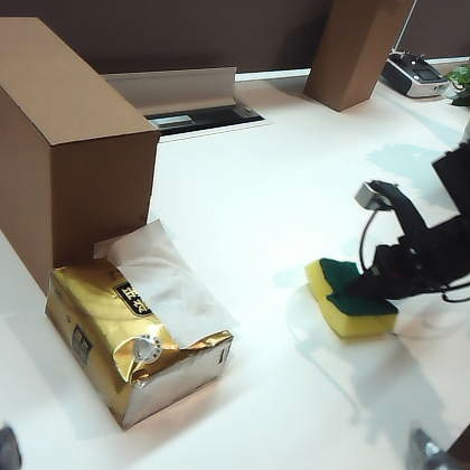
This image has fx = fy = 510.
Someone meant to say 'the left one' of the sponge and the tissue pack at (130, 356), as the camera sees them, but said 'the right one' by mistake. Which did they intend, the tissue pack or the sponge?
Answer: the tissue pack
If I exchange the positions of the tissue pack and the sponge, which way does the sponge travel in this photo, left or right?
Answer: left
